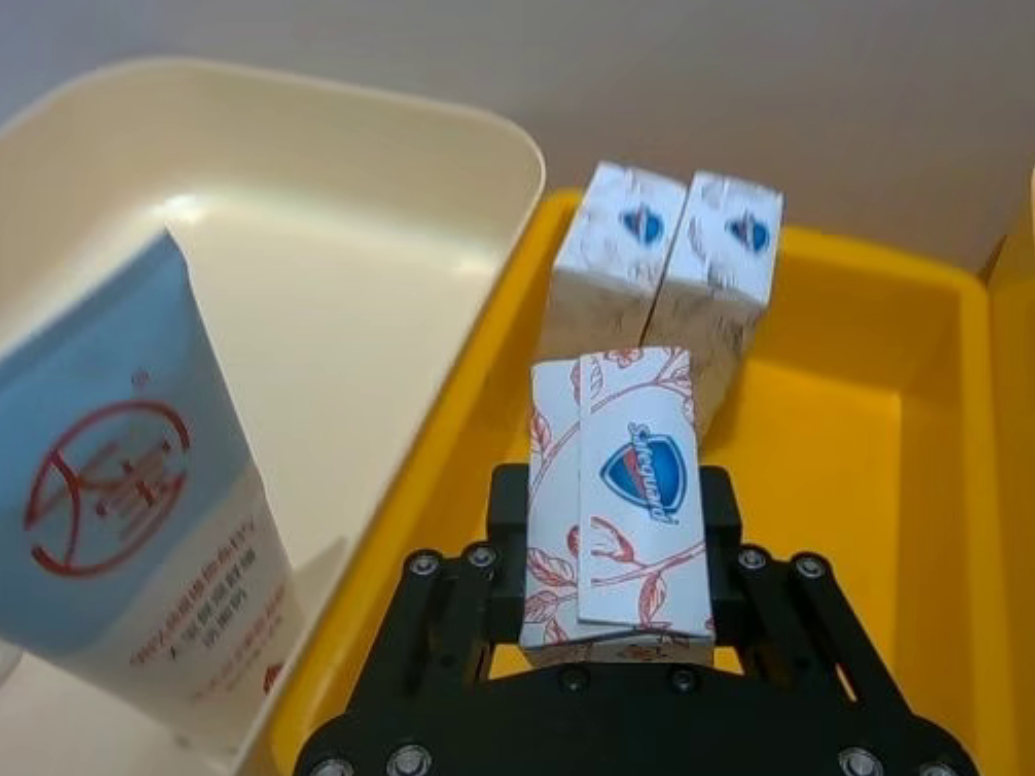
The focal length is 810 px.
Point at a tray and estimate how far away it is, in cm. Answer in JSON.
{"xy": [852, 435], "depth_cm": 34.8}
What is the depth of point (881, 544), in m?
0.313
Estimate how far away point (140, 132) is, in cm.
41.6
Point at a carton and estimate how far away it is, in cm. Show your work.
Location: (715, 291)
Edge pixels: (660, 290), (756, 320)
Span in the image = sqrt((756 - 660)^2 + (320 - 290)^2) = 101 px
True span ≈ 3.3 cm
Depth = focal length * true span / span in the image = 810 * 3.3 / 101 = 26.5 cm
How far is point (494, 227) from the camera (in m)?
0.403
